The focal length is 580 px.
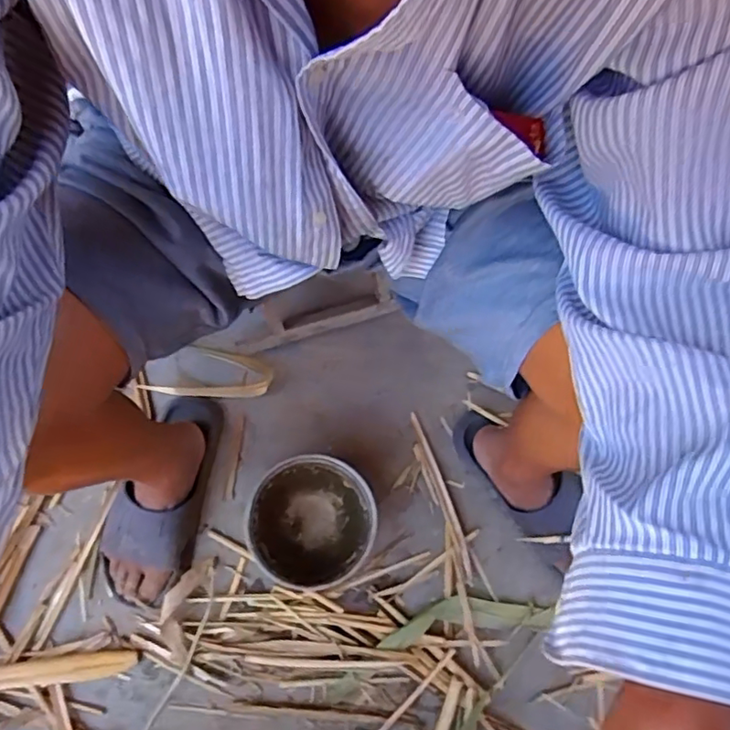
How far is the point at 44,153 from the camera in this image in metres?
0.303

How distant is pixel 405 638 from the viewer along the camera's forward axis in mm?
739

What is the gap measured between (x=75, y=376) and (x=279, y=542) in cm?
42.3

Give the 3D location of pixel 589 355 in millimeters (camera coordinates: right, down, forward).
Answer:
(139, -6, 356)

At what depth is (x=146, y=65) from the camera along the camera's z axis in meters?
0.242

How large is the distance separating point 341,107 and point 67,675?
2.456 feet

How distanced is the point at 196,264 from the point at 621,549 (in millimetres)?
359

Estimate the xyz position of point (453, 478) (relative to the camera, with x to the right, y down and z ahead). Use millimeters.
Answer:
(127, 163, 826)

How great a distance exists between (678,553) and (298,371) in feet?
2.107

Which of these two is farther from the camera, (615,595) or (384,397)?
(384,397)

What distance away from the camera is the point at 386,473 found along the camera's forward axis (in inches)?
32.33

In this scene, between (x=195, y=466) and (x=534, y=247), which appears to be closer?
(x=534, y=247)

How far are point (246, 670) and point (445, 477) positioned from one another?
14.25 inches

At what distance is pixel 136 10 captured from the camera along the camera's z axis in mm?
224

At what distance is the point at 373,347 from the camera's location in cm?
89.8

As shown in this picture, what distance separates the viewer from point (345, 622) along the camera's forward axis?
74.9 centimetres

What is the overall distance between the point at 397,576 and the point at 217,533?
0.249 m

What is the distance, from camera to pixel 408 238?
0.476 m

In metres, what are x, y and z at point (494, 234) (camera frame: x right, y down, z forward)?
(0.106, -0.107, 0.471)

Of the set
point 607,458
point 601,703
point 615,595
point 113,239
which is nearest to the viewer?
point 615,595

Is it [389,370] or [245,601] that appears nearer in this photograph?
[245,601]

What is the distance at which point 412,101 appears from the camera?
30.5cm

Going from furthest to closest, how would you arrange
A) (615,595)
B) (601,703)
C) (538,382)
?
(601,703)
(538,382)
(615,595)
